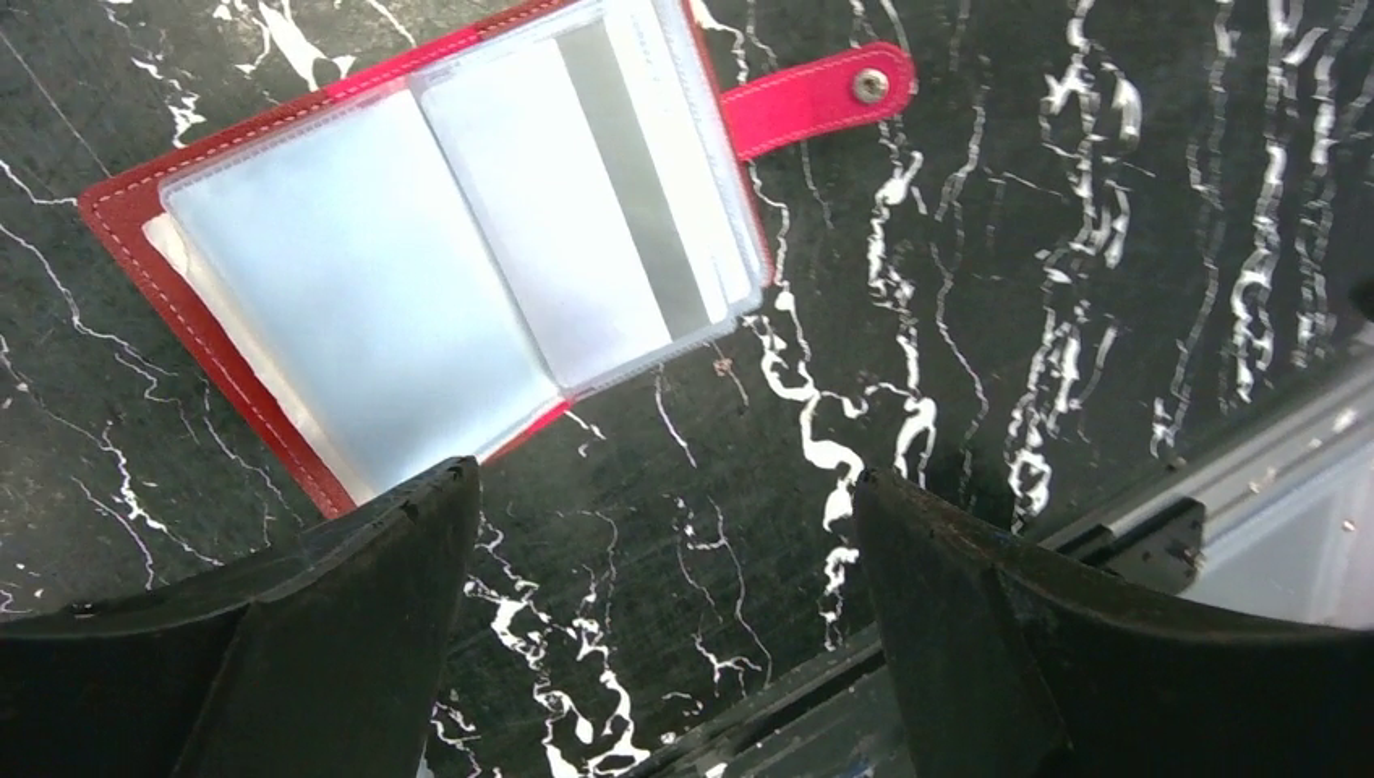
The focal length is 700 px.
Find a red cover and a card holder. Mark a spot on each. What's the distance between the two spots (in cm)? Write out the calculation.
Red cover: at (799, 104), depth ≈ 21.3 cm
Card holder: at (460, 242), depth ≈ 17.8 cm
Gap across the image ≈ 10.5 cm
Depth gap = 21.3 - 17.8 = 3.5 cm
Straight-line distance = √(gap across the image² + depth gap²) = √(10.5² + 3.5²) = 11.1 cm
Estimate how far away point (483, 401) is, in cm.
19.4
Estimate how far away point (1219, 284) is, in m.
0.350
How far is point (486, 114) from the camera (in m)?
0.168
